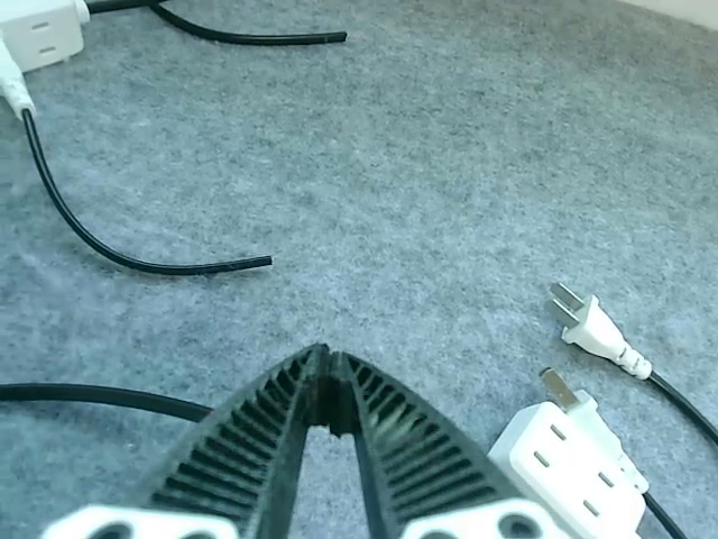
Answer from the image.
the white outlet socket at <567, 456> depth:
17.8 centimeters
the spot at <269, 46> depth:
27.8 centimeters
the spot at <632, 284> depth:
25.4 centimeters
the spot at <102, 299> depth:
18.3 centimeters
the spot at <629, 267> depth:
26.0 centimeters
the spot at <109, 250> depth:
18.9 centimeters
